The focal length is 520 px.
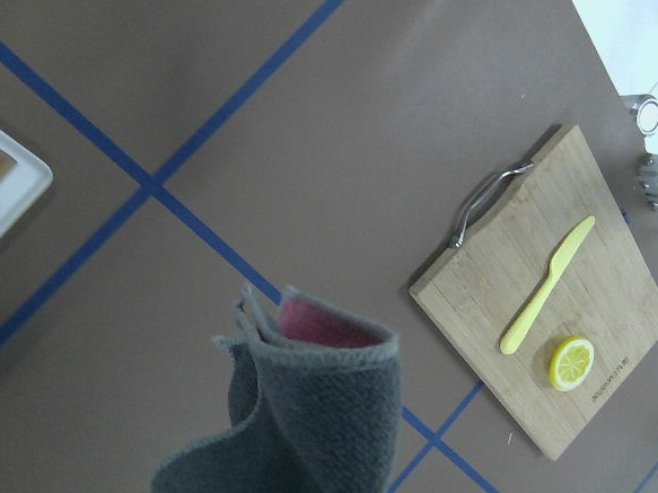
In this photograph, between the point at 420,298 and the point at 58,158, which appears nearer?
the point at 58,158

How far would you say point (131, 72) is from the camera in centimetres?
36.3

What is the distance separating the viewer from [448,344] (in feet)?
1.781

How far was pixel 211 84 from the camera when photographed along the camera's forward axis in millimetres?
387

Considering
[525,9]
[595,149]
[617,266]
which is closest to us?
[525,9]

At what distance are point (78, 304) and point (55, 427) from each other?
0.100 m

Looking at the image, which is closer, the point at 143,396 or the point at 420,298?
the point at 143,396

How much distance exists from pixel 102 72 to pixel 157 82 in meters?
0.036

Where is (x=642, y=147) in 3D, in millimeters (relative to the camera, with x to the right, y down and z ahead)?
(351, -111, 596)

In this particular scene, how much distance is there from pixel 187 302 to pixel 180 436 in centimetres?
11.9

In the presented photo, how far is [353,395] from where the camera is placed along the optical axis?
0.528 ft

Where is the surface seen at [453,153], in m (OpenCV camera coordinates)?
(0.115, -0.086, 0.490)

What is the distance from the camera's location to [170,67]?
0.373 metres

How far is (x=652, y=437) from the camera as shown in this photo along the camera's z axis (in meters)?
0.744

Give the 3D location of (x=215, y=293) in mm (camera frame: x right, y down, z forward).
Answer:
(-92, 38, 423)

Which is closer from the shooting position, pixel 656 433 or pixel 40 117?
pixel 40 117

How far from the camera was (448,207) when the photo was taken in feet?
1.647

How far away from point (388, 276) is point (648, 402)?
480mm

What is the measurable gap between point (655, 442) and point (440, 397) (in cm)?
41.7

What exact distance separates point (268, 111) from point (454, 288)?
24.3 centimetres

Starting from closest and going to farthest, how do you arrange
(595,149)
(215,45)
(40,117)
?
(40,117)
(215,45)
(595,149)

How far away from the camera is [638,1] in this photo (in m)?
0.545

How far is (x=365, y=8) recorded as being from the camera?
0.424 m
